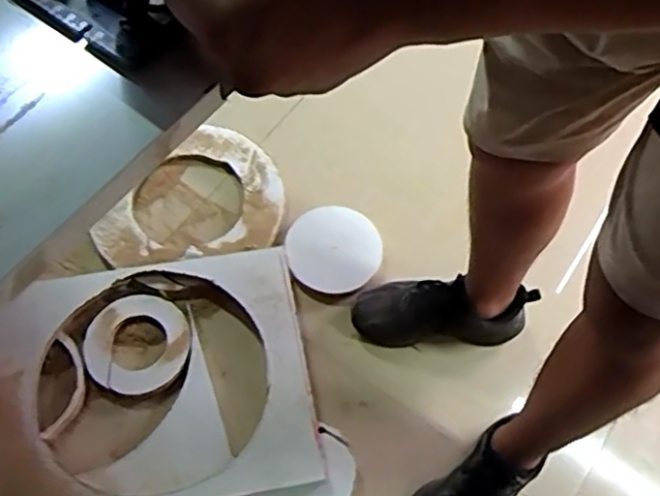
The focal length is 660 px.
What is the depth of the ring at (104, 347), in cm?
106.4
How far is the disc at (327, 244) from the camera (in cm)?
114.0
